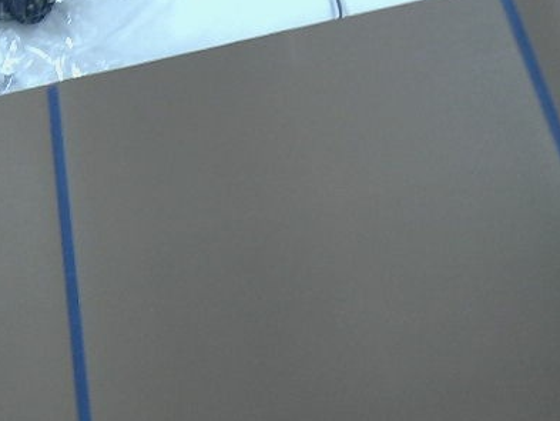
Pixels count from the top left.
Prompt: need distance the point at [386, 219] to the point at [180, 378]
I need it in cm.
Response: 20.0cm

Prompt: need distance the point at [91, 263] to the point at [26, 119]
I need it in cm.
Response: 14.7cm

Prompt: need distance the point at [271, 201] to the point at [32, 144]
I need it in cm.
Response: 21.0cm

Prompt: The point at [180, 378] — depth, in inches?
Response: 18.9in

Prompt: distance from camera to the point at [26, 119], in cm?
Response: 56.4cm

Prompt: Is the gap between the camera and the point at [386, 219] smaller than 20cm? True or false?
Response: false

